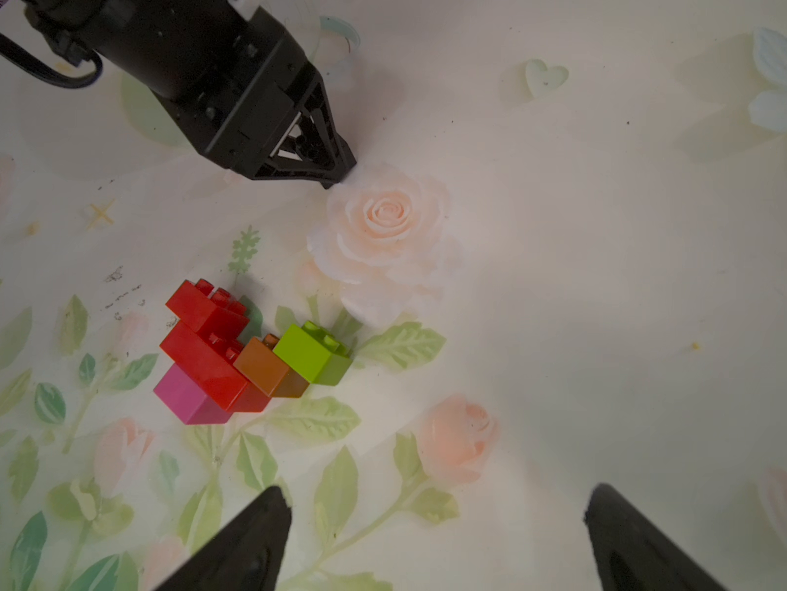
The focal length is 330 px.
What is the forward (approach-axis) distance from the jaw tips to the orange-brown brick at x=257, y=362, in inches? 3.8 in
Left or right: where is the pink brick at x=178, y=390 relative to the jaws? Left
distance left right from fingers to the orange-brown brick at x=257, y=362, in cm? Left 10.6 cm
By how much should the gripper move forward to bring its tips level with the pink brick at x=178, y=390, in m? 0.092 m
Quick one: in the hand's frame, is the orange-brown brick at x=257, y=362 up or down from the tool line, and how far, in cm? Down 2.4 cm
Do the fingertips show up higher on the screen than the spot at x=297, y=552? Yes
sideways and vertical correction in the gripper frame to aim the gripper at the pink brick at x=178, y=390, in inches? Left 6.1 in, down 1.6 in
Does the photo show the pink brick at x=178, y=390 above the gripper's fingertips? Yes
